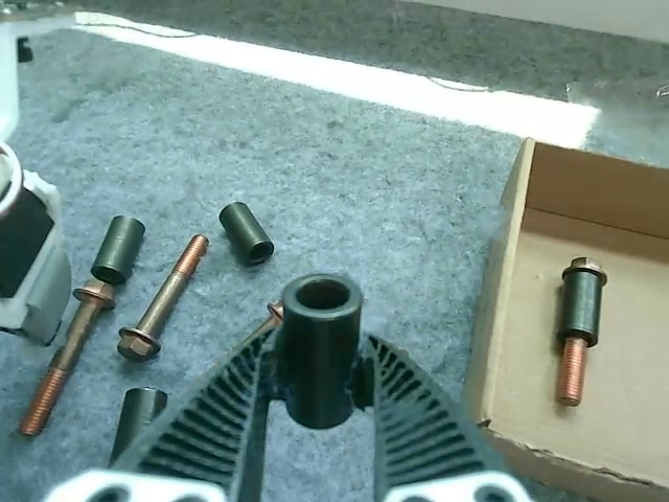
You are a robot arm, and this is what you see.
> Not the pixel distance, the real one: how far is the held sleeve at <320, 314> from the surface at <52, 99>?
Best guess: 33.7 cm.
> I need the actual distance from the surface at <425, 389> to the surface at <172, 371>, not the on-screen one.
Roughly 16.2 cm in a straight line.
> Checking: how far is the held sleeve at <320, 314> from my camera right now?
That's 10.5 cm.
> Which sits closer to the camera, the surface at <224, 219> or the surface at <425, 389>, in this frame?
The nearer one is the surface at <425, 389>.
